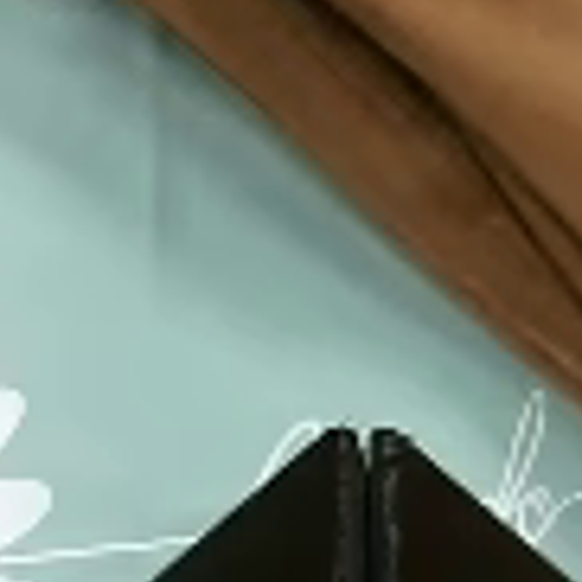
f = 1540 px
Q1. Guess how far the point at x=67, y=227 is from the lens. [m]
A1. 0.309 meters

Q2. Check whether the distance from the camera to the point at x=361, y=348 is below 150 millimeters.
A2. no

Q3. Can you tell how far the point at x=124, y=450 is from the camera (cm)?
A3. 31.7 centimeters

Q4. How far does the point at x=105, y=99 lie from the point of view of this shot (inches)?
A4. 12.3 inches

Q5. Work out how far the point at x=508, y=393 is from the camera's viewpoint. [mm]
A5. 370 millimeters

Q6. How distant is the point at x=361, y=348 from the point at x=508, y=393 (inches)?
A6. 1.8 inches

